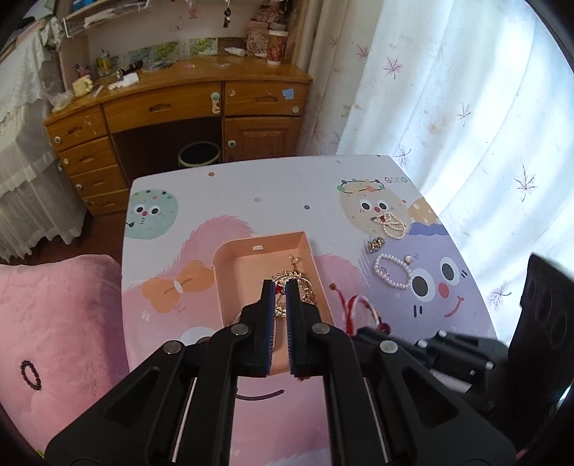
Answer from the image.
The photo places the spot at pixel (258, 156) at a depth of 100.5 cm.
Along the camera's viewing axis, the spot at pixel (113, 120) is 62.3 cm out.
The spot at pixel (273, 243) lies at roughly 31.8 cm from the camera.
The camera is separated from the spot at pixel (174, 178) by 40.7 cm.
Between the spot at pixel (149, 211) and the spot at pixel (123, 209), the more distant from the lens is the spot at pixel (123, 209).
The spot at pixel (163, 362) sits 5.7 cm from the camera.
